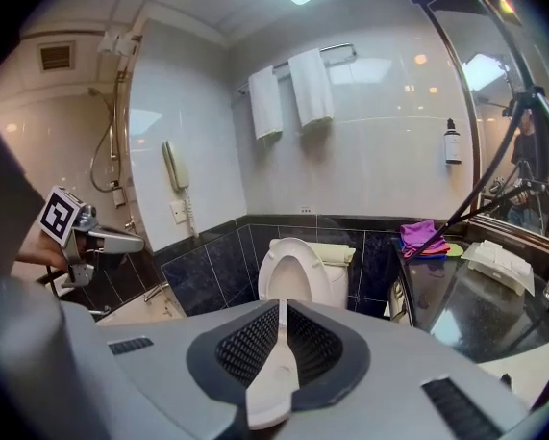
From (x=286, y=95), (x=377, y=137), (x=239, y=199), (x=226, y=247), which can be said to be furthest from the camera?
(x=239, y=199)

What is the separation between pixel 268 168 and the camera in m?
0.760

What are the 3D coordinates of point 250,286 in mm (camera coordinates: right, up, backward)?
(-177, -475, -979)

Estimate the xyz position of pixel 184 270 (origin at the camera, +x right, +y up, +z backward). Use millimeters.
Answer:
(-421, -226, -596)

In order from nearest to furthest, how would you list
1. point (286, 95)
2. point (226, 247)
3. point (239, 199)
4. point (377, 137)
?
point (377, 137), point (286, 95), point (226, 247), point (239, 199)

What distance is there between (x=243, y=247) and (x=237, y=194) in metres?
0.338

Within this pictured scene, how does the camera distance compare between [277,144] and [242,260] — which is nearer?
[277,144]

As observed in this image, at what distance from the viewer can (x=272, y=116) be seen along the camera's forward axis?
569mm

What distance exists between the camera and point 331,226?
2.167 ft

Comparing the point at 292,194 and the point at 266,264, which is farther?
the point at 292,194

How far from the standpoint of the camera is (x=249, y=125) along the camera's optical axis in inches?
29.34

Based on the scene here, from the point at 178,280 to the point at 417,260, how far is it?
94.2 centimetres

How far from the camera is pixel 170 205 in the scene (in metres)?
0.549

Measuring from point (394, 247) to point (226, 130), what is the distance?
3.390 feet

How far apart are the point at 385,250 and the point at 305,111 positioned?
27.09 inches

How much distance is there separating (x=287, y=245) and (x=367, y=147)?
0.523m

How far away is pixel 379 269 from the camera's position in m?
0.576

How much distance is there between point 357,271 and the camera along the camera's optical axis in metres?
0.642

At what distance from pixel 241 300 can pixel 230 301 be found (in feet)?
0.354

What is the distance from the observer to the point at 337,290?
0.558 metres

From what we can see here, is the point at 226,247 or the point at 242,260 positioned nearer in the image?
the point at 226,247

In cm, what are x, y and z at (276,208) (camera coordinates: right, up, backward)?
(1.0, 6.4, -80.7)

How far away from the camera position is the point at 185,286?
59.4 centimetres
